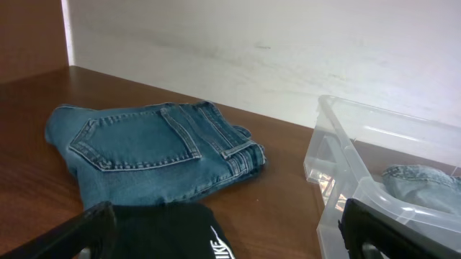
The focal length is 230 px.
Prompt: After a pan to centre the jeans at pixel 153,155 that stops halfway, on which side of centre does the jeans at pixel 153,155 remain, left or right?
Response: Left.

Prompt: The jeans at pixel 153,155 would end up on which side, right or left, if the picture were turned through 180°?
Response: Right.

